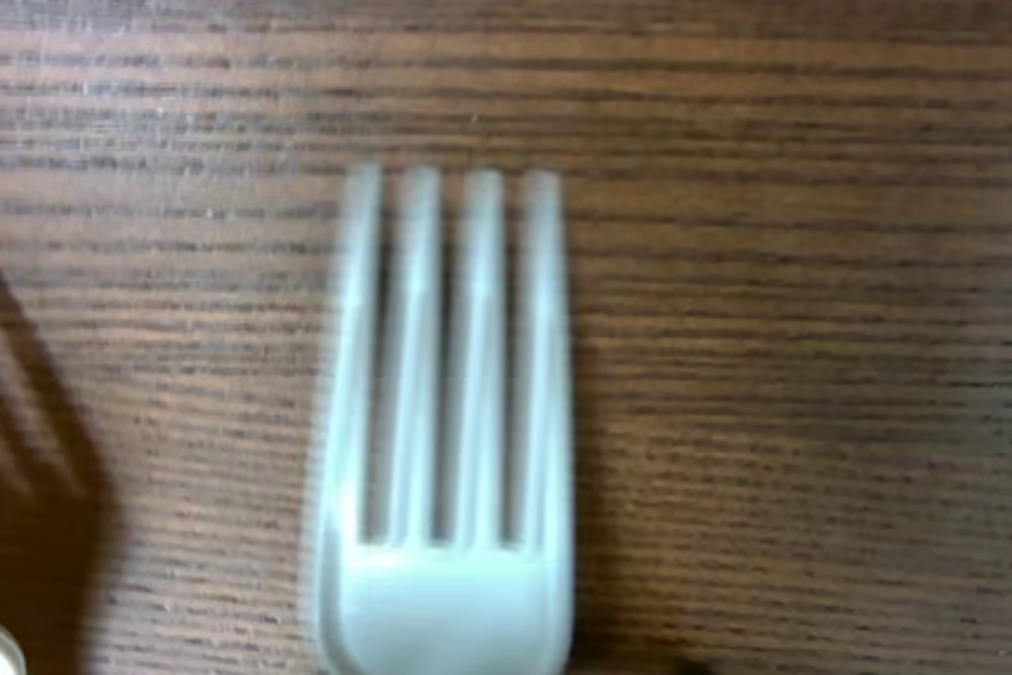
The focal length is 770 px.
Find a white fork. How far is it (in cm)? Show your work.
Position in the image: (442, 569)
Opposite edges: (317, 508), (572, 508)
Size in pixels = 572 − 317 = 255 px
Physical size ≈ 2.9 cm
Distance = focal length × physical size ÷ size in pixels = 770 × 2.9 ÷ 255 = 8.8 cm
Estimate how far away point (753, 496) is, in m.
0.090
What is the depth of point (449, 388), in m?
0.083
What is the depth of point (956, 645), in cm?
9.6
